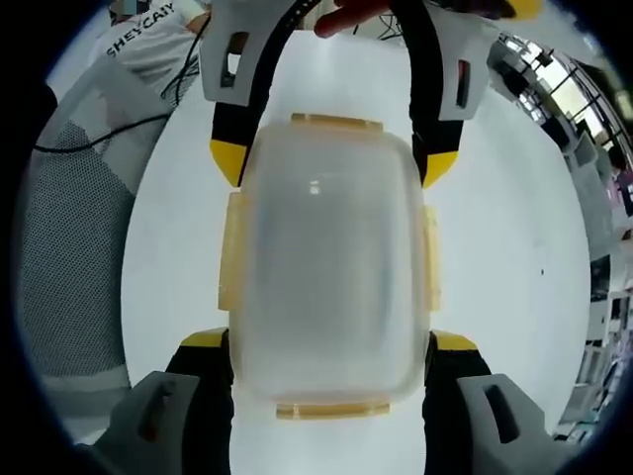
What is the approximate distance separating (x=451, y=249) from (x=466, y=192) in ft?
0.271

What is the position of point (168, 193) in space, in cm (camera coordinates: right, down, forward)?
(-16.5, -5.0, 17.4)

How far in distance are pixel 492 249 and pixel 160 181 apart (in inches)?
15.60

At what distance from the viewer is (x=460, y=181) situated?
0.212 m

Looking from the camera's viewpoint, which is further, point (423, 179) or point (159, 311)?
point (159, 311)

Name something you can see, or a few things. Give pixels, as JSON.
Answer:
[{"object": "mesh chair", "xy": [74, 257]}]

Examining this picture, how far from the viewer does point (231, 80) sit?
0.058m

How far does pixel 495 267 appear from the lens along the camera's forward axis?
0.192m

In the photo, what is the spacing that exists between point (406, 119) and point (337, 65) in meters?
0.144

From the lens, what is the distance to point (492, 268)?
191mm

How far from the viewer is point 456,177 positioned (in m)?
0.213

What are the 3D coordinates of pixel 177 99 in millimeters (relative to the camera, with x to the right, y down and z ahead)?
(-224, -216, 205)

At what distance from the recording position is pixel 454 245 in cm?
19.1

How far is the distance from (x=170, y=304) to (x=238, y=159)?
0.152 m

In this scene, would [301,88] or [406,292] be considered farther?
[301,88]

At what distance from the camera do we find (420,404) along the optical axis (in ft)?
0.492

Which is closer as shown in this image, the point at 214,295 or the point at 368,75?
the point at 214,295

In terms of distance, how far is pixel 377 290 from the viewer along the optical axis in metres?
0.125
